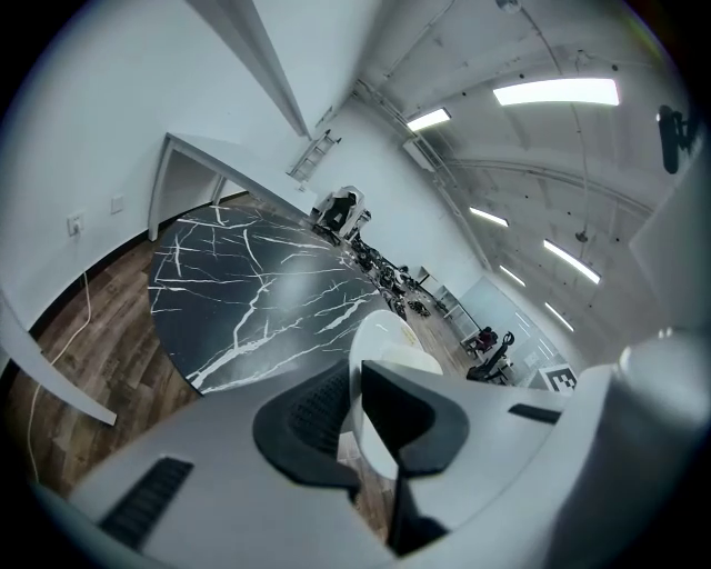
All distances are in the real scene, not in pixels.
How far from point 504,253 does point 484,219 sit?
77.84 inches

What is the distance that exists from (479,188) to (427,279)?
137.72 inches

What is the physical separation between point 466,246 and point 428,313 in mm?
3489

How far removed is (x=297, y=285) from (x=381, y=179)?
4626 mm

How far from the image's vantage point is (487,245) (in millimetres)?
5069

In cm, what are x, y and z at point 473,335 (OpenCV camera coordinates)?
(373.4, 170.7, 444.6)

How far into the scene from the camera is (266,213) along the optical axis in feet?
1.970

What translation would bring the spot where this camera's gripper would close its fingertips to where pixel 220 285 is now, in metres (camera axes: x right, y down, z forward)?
(-0.257, -0.045, 0.155)

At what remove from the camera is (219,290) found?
25.6 cm

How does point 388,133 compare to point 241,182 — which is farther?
point 388,133

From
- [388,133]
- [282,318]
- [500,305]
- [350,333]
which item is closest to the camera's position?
[282,318]

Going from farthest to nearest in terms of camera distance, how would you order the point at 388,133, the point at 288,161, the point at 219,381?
the point at 388,133
the point at 288,161
the point at 219,381

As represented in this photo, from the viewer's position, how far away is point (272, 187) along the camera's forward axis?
818 mm

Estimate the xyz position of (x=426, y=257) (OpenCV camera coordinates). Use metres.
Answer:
(2.520, -0.817, 5.576)

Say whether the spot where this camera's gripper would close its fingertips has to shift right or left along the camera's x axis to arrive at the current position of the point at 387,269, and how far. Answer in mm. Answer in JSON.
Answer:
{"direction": "right", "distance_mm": 787}

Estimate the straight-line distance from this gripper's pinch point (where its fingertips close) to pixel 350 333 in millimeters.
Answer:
329

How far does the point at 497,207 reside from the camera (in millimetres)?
3671

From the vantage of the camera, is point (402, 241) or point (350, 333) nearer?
point (350, 333)

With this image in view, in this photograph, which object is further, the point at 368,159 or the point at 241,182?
the point at 368,159

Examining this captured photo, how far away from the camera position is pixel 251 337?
243mm

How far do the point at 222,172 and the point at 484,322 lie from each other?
23.310 ft

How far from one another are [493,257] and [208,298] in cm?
769.3

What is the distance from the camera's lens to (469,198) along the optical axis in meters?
4.233

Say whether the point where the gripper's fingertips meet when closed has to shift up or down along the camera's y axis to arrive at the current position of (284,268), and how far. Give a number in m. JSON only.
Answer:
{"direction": "up", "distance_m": 0.087}

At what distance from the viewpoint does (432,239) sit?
17.220 feet

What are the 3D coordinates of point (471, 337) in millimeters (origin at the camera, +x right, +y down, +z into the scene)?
(3639, 1764, 4428)

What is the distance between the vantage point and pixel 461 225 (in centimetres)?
508.1
